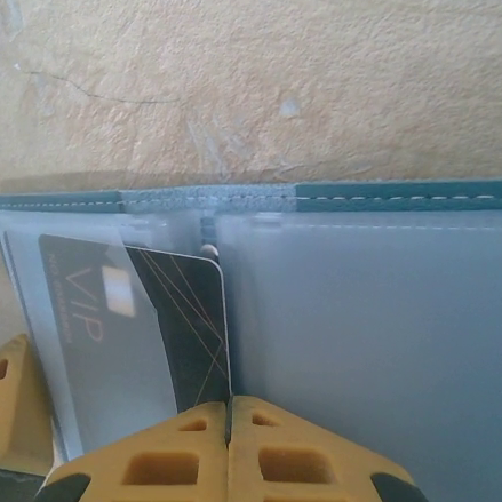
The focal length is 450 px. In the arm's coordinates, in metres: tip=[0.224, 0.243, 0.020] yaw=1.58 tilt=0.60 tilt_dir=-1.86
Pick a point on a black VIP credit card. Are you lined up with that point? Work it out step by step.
Black VIP credit card: at (191, 319)
Going straight down, the gripper lands at: (246, 407)
Error right in the picture ≈ -0.011 m
Error up in the picture ≈ 0.020 m
Picture right, in the arm's axes = (cos(yaw), sin(yaw)) = (cos(1.58), sin(1.58)) = (-0.009, 1.000)
Picture up, in the arm's axes = (-sin(yaw), cos(yaw)) = (-1.000, -0.009)
Move = error right × picture right + error up × picture up = -0.011 × (-0.009, 1.000) + 0.020 × (-1.000, -0.009) = (-0.020, -0.011) m
Goal = tip + move = (0.224, 0.243) + (-0.020, -0.011) = (0.204, 0.232) m
Length of the move = √((-0.020)² + (-0.011)²) = 0.023 m
Lined up (within 0.02 m)? 0.023 ≥ 0.02, so no
